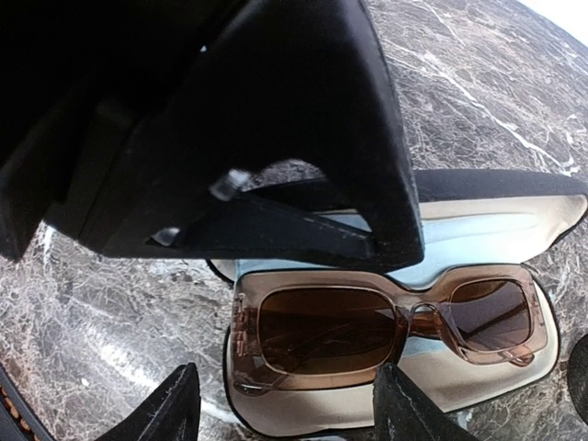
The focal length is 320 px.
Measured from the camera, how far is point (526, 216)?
0.09 meters

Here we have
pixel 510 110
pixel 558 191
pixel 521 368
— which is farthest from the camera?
pixel 510 110

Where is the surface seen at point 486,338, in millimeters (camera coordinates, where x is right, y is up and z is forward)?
(83, -49, 106)

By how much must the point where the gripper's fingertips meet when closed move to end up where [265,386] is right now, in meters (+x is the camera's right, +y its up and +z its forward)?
(-0.007, -0.007, 0.008)

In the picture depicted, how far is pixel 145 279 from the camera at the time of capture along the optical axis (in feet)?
0.48

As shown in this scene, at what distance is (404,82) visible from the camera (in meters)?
0.21

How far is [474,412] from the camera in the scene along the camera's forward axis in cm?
11.5

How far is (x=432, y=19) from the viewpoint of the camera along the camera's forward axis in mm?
255

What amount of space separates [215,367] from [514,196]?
5.33 inches

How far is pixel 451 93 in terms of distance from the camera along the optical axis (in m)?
0.20

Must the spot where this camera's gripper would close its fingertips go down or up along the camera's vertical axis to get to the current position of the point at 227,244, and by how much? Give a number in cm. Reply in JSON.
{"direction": "up", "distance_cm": 4.7}

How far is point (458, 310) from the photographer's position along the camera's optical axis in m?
0.11

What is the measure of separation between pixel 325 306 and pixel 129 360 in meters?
0.10

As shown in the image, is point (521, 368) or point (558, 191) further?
point (521, 368)

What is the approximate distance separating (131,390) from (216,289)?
0.216 ft

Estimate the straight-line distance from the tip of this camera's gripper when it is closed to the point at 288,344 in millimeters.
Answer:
15

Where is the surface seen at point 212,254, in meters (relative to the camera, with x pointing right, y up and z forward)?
(-0.015, -0.007, 0.063)

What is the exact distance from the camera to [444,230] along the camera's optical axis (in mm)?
105

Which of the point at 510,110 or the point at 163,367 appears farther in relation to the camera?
the point at 510,110

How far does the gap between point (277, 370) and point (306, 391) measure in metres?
0.01

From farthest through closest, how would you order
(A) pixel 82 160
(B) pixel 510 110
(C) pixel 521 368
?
(B) pixel 510 110, (C) pixel 521 368, (A) pixel 82 160

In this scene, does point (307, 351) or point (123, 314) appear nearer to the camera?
point (307, 351)

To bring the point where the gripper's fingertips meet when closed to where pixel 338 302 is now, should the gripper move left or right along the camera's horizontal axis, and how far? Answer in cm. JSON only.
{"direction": "right", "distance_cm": 1.9}

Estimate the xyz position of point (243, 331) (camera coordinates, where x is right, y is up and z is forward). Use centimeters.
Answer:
(-1.5, -4.0, 11.1)

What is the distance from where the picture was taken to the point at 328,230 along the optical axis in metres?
0.07

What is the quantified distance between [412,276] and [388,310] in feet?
0.06

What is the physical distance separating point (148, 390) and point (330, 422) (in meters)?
0.09
